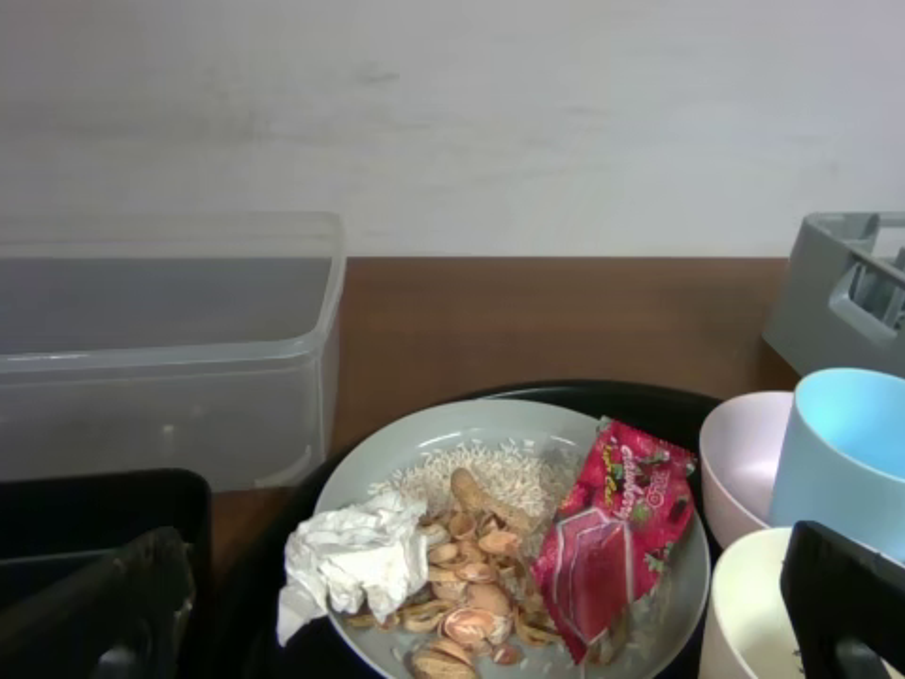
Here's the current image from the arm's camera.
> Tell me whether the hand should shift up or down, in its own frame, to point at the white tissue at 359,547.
Down.
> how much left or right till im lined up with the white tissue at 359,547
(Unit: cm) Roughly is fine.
5 centimetres left.
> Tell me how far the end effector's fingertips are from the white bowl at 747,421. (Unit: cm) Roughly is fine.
28 centimetres.
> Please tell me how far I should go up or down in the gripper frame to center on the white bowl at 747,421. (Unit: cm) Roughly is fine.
11 centimetres down.
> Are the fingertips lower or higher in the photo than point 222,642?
Higher.
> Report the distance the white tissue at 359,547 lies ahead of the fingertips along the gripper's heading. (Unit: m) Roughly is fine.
0.12 metres.
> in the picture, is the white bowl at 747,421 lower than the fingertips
No.
